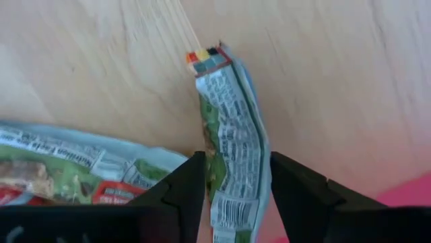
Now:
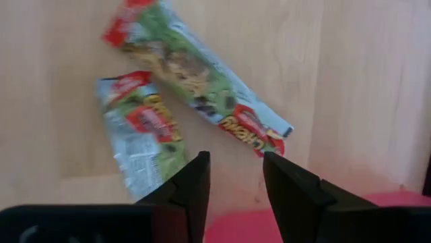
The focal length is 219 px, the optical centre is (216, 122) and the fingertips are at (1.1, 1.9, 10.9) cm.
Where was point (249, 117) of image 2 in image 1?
[112, 196]
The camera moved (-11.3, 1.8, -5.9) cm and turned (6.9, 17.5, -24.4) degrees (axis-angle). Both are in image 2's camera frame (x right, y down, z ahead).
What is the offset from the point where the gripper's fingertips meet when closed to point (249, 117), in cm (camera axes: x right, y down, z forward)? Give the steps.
Same point in image 1: (112, 196)
Lens distortion: small
With the camera's turn undone = (112, 196) rotated by (-6.9, -17.5, 24.4) degrees = (-31, 167)
Disparity in x = -31 - 249 = -280 px
Pixels from centre = -31 - 216 = -247 px
Depth = (focal length · move right - pixels from centre · move ahead) / disparity = (219 · (-11.3) - (-247) · (-5.9)) / (-280) = (-2474.7 - 1457.3) / (-280) = -3932 / (-280) = 14.0 cm
Right of the camera = (x - centre x) · depth / focal length = (249 - 216) · 14.0 / 219 = 2.1 cm
Down from the camera = (y - centre y) · depth / focal length = (117 - 122) · 14.0 / 219 = -0.3 cm
From the fingertips = (right, down, depth) - fingertips = (2.1, -0.3, 14.0) - (1.1, 1.9, 10.9) = (1.0, -2.2, 3.1) cm
Between the fingers? no
